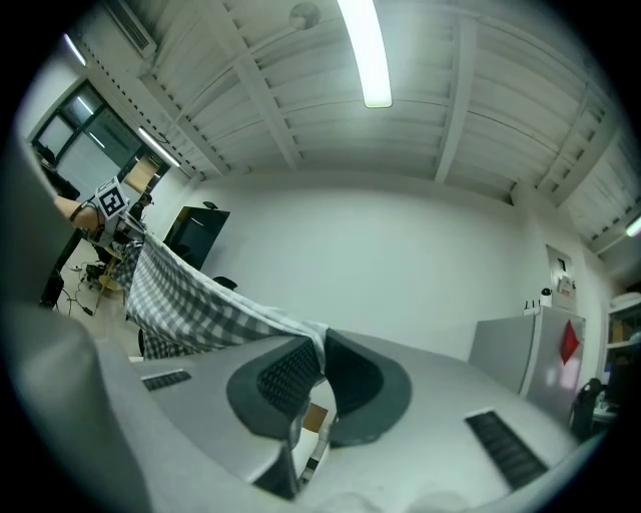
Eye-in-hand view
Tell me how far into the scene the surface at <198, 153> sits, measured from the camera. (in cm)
Around 225.6 centimeters.
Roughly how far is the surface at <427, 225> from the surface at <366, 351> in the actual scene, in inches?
Around 51.5 inches.
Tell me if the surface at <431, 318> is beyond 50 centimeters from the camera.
Yes.
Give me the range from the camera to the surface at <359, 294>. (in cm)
Around 100.8 centimeters.
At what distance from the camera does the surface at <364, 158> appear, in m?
Around 1.507 meters.
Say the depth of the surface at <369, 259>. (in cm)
Around 108.8 centimeters.
